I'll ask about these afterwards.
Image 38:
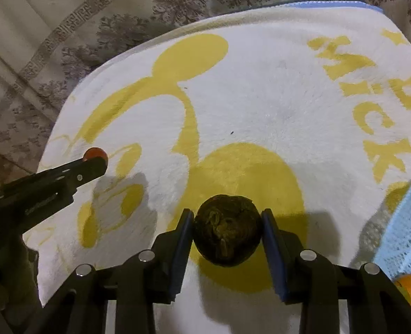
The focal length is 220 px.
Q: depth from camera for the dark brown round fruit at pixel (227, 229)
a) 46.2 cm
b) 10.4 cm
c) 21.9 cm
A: b) 10.4 cm
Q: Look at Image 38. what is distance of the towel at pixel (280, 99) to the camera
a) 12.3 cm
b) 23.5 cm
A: b) 23.5 cm
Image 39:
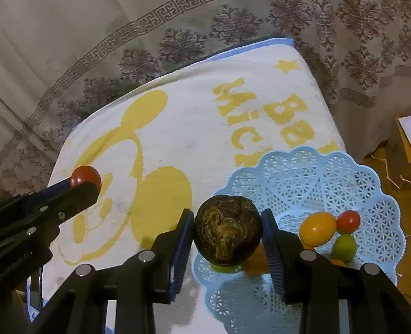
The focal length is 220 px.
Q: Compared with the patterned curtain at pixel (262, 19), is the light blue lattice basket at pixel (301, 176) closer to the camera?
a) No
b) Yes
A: b) Yes
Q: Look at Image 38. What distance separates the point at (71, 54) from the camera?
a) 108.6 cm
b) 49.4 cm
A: b) 49.4 cm
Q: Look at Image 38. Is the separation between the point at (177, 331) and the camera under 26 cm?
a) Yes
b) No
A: a) Yes
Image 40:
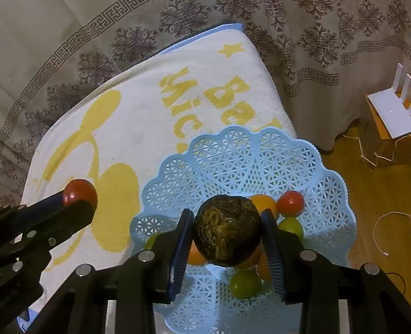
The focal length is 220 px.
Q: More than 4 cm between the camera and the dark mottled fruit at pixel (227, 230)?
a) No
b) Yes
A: b) Yes
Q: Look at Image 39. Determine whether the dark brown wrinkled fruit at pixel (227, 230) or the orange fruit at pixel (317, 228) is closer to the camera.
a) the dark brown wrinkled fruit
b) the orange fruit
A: a) the dark brown wrinkled fruit
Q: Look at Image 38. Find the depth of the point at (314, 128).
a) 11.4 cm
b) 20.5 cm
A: b) 20.5 cm
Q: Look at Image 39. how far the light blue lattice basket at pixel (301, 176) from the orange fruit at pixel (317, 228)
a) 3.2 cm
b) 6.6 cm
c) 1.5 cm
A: b) 6.6 cm
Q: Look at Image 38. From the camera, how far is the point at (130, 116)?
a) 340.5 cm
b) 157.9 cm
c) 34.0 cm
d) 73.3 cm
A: c) 34.0 cm
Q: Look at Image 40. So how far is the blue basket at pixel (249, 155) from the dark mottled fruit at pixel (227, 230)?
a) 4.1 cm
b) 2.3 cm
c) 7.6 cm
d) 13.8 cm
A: d) 13.8 cm
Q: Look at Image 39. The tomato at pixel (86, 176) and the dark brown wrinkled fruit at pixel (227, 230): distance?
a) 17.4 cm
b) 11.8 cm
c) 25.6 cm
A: b) 11.8 cm
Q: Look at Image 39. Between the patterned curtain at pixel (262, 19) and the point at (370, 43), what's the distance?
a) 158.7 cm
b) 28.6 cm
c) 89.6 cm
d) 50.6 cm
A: b) 28.6 cm
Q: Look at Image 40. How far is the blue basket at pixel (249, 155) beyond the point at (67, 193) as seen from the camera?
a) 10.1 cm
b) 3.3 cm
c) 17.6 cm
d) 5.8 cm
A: a) 10.1 cm
